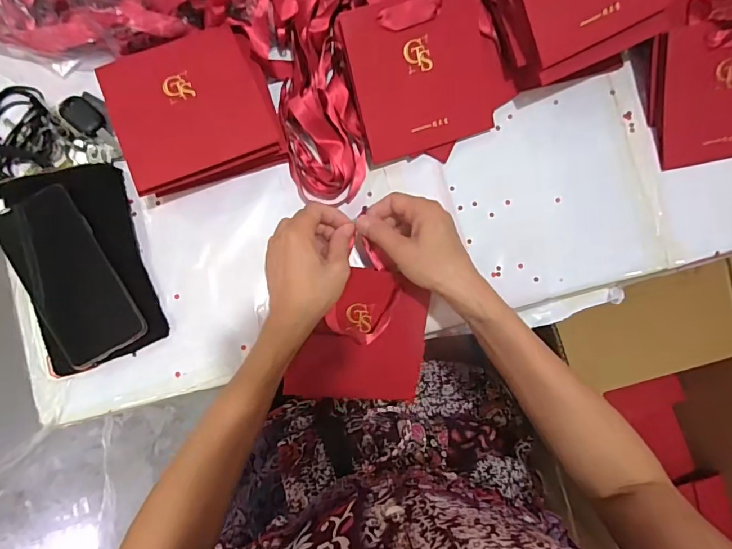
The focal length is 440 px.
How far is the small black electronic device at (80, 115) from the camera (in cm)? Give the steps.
Endpoints: (68, 97), (106, 129)
True size ≈ 5.1 cm
Apparent size = √((106 − 68)² + (129 − 97)²) = 50 px
Depth = focal length × true size / apparent size = 440 × 5.1 / 50 = 44.9 cm
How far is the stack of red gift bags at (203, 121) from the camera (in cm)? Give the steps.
Endpoints: (116, 136), (269, 87)
True size ≈ 15.9 cm
Apparent size = √((269 − 116)² + (136 − 87)²) = 161 px
Depth = focal length × true size / apparent size = 440 × 15.9 / 161 = 43.5 cm
